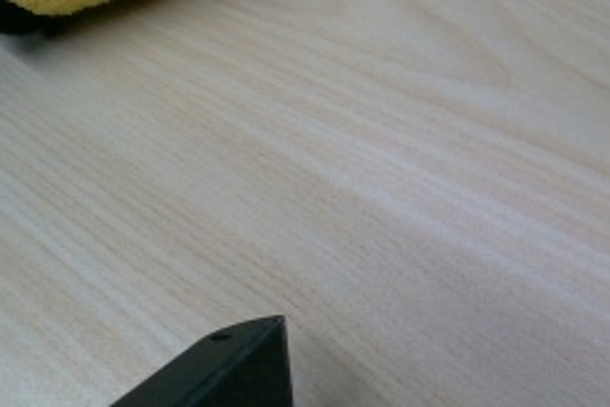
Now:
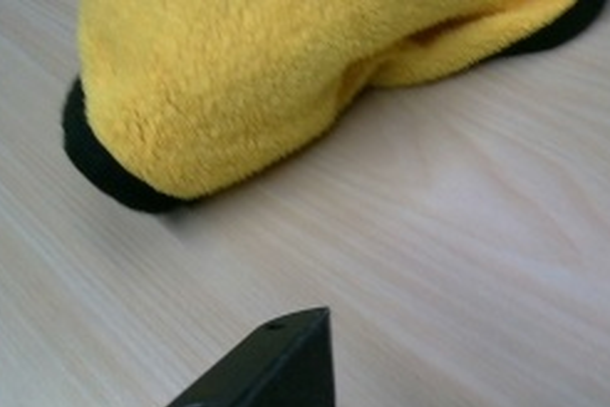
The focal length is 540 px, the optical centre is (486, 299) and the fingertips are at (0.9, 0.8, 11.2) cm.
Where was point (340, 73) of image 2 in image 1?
out of view
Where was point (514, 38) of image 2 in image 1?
out of view
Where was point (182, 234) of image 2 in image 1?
[38, 63]
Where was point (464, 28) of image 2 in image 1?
out of view
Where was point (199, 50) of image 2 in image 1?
out of view
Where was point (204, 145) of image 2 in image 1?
out of view
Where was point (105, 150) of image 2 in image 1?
out of view
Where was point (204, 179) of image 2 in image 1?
[66, 1]
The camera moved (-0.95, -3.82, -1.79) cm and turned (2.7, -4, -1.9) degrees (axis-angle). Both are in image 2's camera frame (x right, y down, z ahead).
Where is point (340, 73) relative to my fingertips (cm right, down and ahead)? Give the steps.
Match in image 1: out of view, so can't triangulate
Depth ≈ 17.0 cm
Right of the camera = (x − centre x) × depth ÷ focal length = (340 − 486) × 17.0 ÷ 540 = -4.6 cm
Down from the camera = (y − centre y) × depth ÷ focal length = (73 − 299) × 17.0 ÷ 540 = -7.1 cm
From the fingertips = (right, down, depth) − fingertips = (-4.6, -7.1, 17.0) − (0.9, 0.8, 11.2) = (-5.5, -7.9, 5.8) cm
Is that point where the fingertips would close? no
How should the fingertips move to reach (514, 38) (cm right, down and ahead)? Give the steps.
Match in image 1: out of view, so can't triangulate
Depth ≈ 20.2 cm
Right of the camera = (x − centre x) × depth ÷ focal length = (514 − 486) × 20.2 ÷ 540 = 1.0 cm
Down from the camera = (y − centre y) × depth ÷ focal length = (38 − 299) × 20.2 ÷ 540 = -9.8 cm
From the fingertips = (right, down, depth) − fingertips = (1.0, -9.8, 20.2) − (0.9, 0.8, 11.2) = (0.1, -10.6, 9.0) cm
Is that point where the fingertips would close? no
